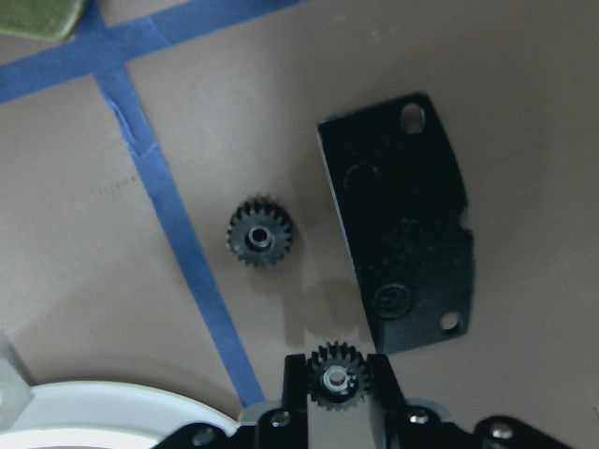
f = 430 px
<question>right shift needed to reach the small black toothed bearing gear near (258, 234)? Return a boolean.</question>
<answer>False</answer>
<question>If I want the jaws centered on the small black toothed bearing gear near (258, 234) vertically in the wrist view, how far up or down do I go, in cm?</question>
<answer>5.6 centimeters up</answer>
<question>How far from the camera would you say the small black toothed bearing gear near (258, 234) is, in cm?</question>
<answer>Around 14.5 centimeters</answer>
